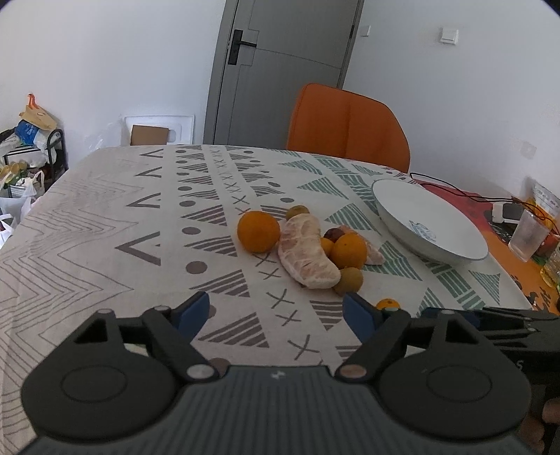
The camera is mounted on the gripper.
Prompt: How much distance separates the camera from the surface at (259, 47)?
A: 2.26 m
B: 1.30 m
C: 0.75 m
Response: B

Prompt: What's the depth of the surface at (375, 210) in this frame?
A: 0.26 m
B: 0.38 m
Response: B

Prompt: What's the range from the camera to the surface at (301, 341)?
A: 0.04 m
B: 0.08 m
C: 0.38 m
D: 0.18 m
Response: D

Prompt: The surface at (323, 57): more than 2.7 m from the lens or not?
A: No
B: Yes
Response: A

